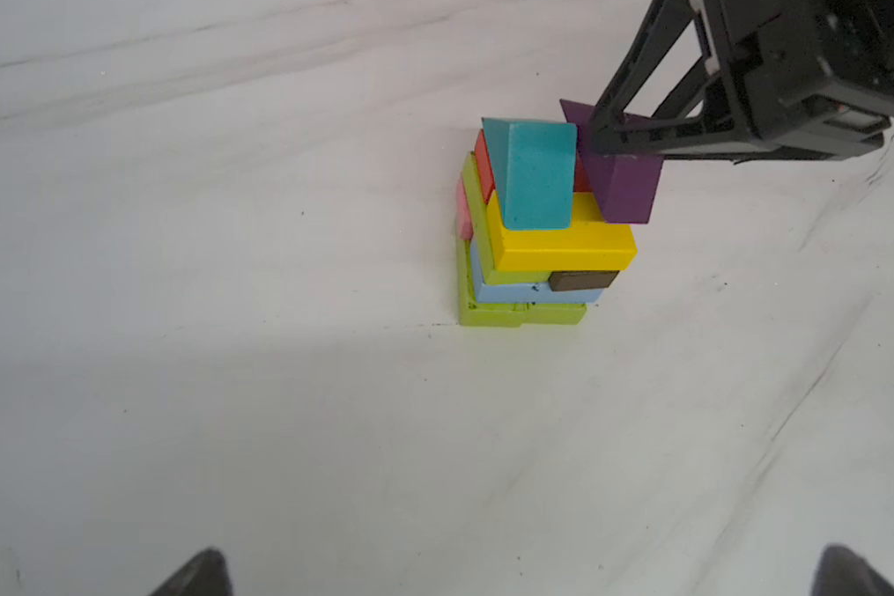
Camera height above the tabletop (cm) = 25.1
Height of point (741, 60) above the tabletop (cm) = 16.1
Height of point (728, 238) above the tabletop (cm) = 0.0
